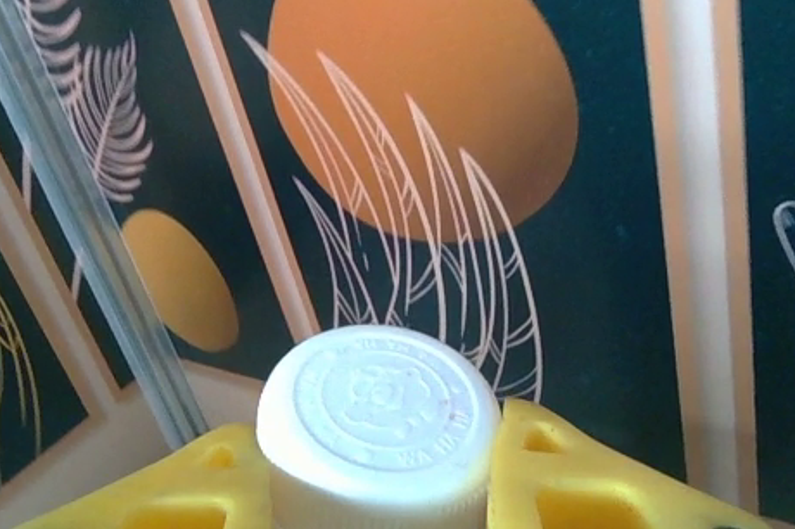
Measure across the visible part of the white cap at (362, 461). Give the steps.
True size ~ 2.5 cm
Edge pixels: (270, 461), (488, 461)
Size in the image = 488 - 270 = 218 px
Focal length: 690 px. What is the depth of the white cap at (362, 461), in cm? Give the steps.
Depth = focal length * true size / size in the image = 690 * 2.5 / 218 = 7.9 cm
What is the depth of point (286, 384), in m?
0.087
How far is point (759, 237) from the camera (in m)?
0.362
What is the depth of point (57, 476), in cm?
74.0
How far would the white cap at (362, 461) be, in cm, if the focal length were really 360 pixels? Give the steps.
Depth = focal length * true size / size in the image = 360 * 2.5 / 218 = 4.1 cm
